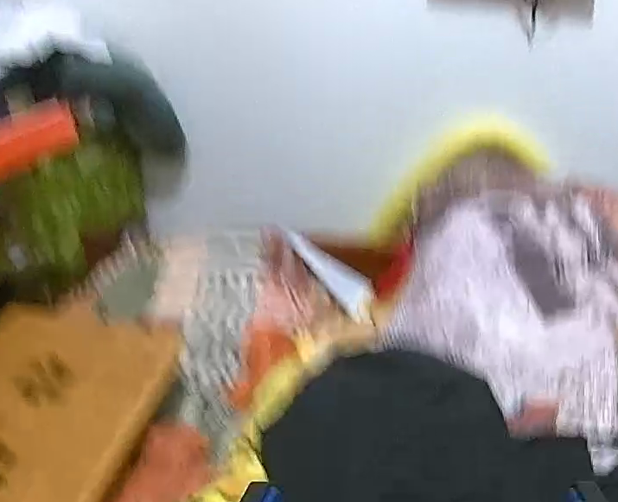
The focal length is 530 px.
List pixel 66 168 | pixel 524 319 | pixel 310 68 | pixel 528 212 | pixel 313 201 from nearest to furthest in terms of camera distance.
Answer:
pixel 524 319 → pixel 528 212 → pixel 66 168 → pixel 310 68 → pixel 313 201

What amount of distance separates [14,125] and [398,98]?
950 millimetres

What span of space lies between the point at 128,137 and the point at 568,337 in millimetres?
1315

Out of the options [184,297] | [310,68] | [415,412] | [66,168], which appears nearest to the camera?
[415,412]

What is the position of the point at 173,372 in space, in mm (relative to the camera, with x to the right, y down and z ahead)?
(-163, 136, 601)

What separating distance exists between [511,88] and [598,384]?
1.014m

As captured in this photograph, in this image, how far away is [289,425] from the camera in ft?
1.114

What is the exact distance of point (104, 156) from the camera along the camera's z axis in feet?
4.460

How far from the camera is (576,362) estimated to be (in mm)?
455

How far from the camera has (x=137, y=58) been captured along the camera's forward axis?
1.363 metres

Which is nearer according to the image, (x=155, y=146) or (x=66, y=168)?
(x=66, y=168)

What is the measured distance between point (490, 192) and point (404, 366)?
343mm

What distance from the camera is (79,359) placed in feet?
2.023

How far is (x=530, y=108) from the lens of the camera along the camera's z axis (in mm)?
1263

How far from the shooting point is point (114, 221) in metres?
1.432

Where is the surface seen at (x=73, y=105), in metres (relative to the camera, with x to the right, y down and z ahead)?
(-0.591, -0.377, 1.200)

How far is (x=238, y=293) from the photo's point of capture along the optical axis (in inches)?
34.02

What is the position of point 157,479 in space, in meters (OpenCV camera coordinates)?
(-0.171, 0.232, 0.516)

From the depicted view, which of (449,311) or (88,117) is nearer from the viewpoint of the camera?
(449,311)

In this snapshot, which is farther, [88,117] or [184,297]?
[88,117]

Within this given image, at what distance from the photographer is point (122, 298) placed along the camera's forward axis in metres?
0.895

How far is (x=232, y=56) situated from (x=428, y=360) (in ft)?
4.031

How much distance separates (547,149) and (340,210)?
60.1cm
